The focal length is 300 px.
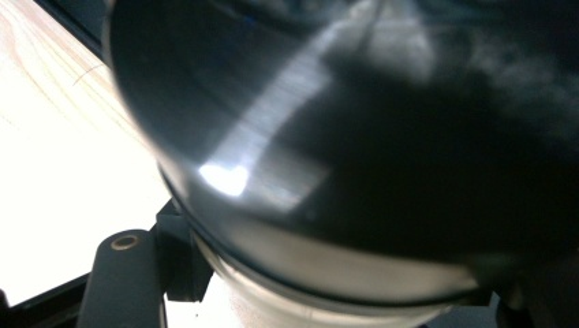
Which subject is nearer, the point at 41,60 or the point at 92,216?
the point at 92,216

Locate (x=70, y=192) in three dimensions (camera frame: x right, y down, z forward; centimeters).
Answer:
(-16.8, 2.2, 22.6)

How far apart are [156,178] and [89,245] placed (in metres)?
0.066

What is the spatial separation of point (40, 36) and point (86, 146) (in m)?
0.114

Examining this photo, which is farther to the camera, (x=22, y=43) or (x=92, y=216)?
(x=22, y=43)

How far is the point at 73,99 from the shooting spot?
0.811 ft

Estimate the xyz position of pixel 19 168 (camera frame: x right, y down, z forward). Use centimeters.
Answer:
(-20.8, 0.4, 22.8)

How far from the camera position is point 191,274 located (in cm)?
7.4

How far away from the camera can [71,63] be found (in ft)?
0.839

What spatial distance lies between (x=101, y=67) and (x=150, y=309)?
27.3 centimetres

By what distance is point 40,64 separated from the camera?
25.2 cm

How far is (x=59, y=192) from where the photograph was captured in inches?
8.86

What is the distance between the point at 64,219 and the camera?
0.220 meters

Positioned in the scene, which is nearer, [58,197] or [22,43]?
[58,197]

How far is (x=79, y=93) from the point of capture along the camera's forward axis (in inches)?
9.80

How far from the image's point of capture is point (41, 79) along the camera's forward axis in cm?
24.9
